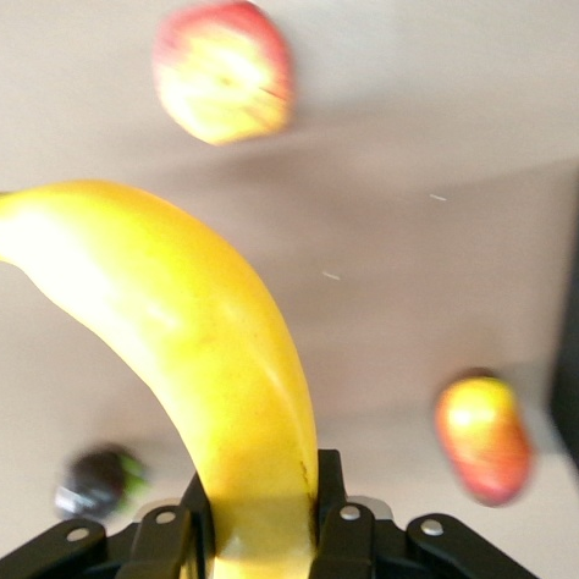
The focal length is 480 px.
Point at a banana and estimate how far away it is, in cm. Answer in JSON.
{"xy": [125, 262], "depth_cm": 10.1}
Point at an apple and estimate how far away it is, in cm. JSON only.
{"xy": [222, 66], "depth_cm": 22.4}
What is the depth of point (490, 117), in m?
0.287
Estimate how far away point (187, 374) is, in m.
0.106
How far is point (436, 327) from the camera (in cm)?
35.6
